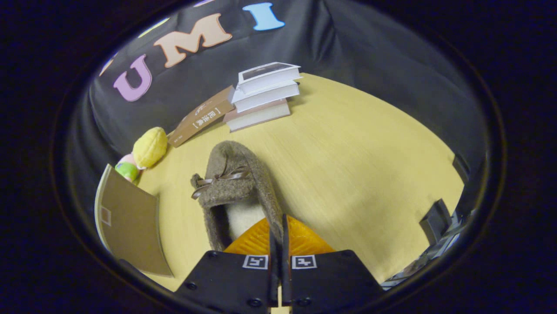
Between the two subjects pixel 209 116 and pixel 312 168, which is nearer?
pixel 312 168

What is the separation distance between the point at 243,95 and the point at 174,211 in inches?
14.41

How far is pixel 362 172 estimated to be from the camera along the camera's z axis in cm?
19.7

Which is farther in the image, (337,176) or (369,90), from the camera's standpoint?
(369,90)

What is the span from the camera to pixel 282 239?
0.10 metres

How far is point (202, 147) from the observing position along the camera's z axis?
13.97 inches

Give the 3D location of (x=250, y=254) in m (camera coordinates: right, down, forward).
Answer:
(-0.022, 0.072, 0.077)

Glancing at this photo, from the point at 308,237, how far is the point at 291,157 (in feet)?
0.56

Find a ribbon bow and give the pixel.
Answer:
(238,172)

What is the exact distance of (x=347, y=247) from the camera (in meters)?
0.14

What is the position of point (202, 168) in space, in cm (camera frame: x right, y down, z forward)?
(-18.7, 1.6, 29.8)

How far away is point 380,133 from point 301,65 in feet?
2.33

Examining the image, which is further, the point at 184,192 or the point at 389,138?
the point at 184,192

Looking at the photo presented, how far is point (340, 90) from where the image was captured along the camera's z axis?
1.242ft

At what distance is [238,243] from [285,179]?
14.8 centimetres

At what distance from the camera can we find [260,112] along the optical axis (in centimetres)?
32.9

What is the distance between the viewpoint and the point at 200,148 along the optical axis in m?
0.35

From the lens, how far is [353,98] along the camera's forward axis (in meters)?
0.33
